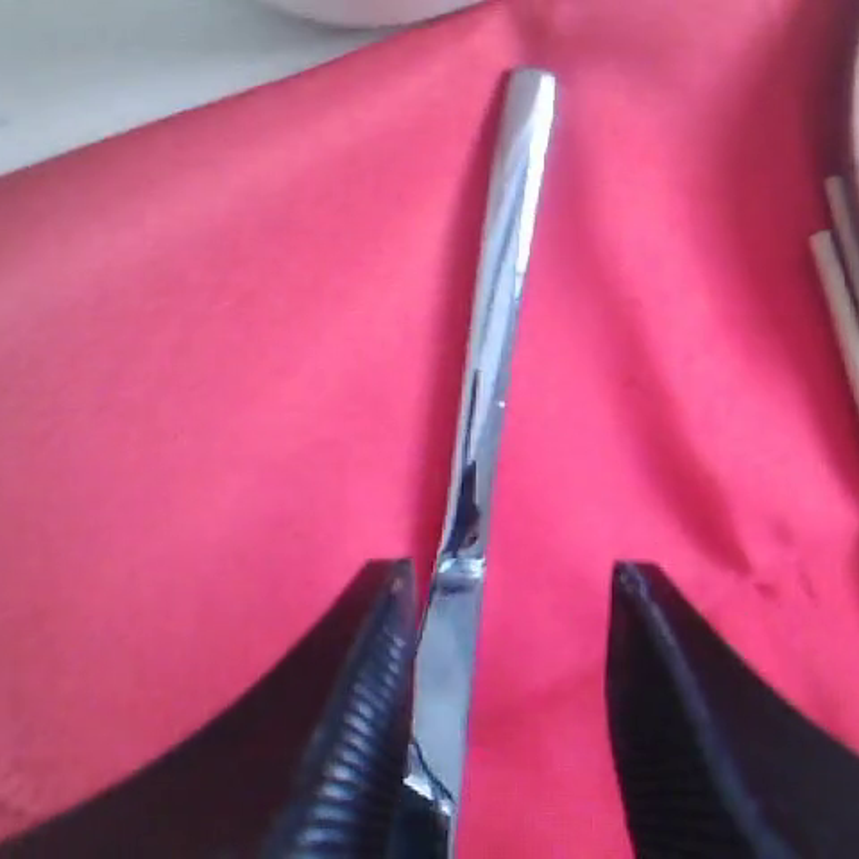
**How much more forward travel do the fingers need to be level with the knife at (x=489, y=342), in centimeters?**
9.1

